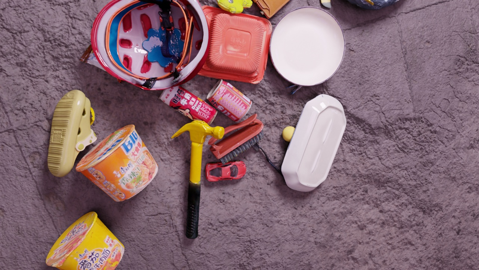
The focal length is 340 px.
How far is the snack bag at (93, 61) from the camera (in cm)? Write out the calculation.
Edges: (88, 45), (121, 82)
True size across the line of sight ≈ 11.0 cm
Size in pixels = √((121 − 88)² + (82 − 45)²) = 50 px
Depth = focal length × true size ÷ size in pixels = 340 × 11.0 ÷ 50 = 74.8 cm
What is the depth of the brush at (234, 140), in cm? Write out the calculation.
Edges: (212, 153), (261, 121)
True size across the line of sight ≈ 14.4 cm
Size in pixels = √((261 − 212)² + (153 − 121)²) = 59 px
Depth = focal length × true size ÷ size in pixels = 340 × 14.4 ÷ 59 = 83.0 cm
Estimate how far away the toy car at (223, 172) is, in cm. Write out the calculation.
Edges: (205, 172), (246, 169)
True size across the line of sight ≈ 10.4 cm
Size in pixels = √((246 − 205)² + (172 − 169)²) = 41 px
Depth = focal length × true size ÷ size in pixels = 340 × 10.4 ÷ 41 = 86.2 cm
